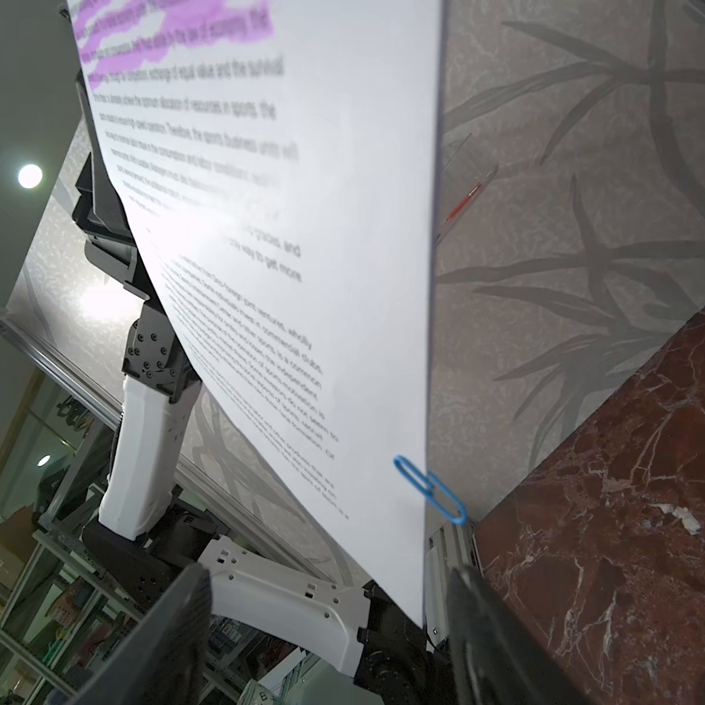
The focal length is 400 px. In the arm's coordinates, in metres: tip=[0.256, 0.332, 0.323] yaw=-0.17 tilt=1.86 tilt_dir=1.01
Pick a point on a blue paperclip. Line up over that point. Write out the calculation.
Blue paperclip: pixel (423, 480)
Spot straight below the gripper: below the picture
Offset right in the picture ≈ 0.032 m
Offset up in the picture ≈ -0.002 m
Picture right, in the arm's axes = (cos(yaw), sin(yaw)) = (cos(-0.17), sin(-0.17)) = (0.986, -0.169)
Picture up, in the arm's axes = (-sin(yaw), cos(yaw)) = (0.169, 0.986)
Move = offset right · picture right + offset up · picture up = 0.032 · (0.986, -0.169) + (-0.002) · (0.169, 0.986) = (0.031, -0.007) m
Target = tip + move = (0.256, 0.332) + (0.031, -0.007) = (0.287, 0.325) m
Distance to move = √(0.031² + (-0.007)²) = 0.032 m
Lined up before moving (within 0.02 m)? 0.032 ≥ 0.02, so no
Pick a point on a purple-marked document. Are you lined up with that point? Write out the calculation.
Purple-marked document: pixel (266, 108)
Spot straight below the gripper: below the picture
Offset right in the picture ≈ 0.066 m
Offset up in the picture ≈ -0.021 m (measured in the arm's xy plane; from this camera angle, the point appears above the landing spot)
Picture right, in the arm's axes = (cos(yaw), sin(yaw)) = (cos(-0.17), sin(-0.17)) = (0.986, -0.169)
Picture up, in the arm's axes = (-sin(yaw), cos(yaw)) = (0.169, 0.986)
Move = offset right · picture right + offset up · picture up = 0.066 · (0.986, -0.169) + (-0.021) · (0.169, 0.986) = (0.062, -0.032) m
Target = tip + move = (0.256, 0.332) + (0.062, -0.032) = (0.318, 0.300) m
Distance to move = √(0.062² + (-0.032)²) = 0.070 m
Lined up (within 0.02 m)? 0.070 ≥ 0.02, so no
